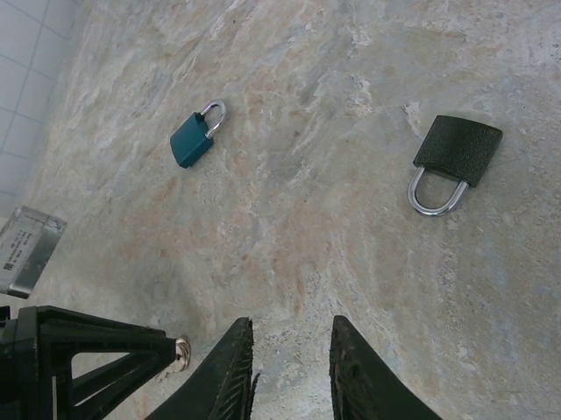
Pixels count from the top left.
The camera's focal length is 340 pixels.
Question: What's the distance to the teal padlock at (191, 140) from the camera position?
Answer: around 287 mm

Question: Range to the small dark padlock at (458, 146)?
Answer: around 164 mm

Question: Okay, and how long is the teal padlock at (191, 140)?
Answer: around 61 mm

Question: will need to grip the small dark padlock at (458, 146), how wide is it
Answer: around 32 mm

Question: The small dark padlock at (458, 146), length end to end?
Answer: around 50 mm

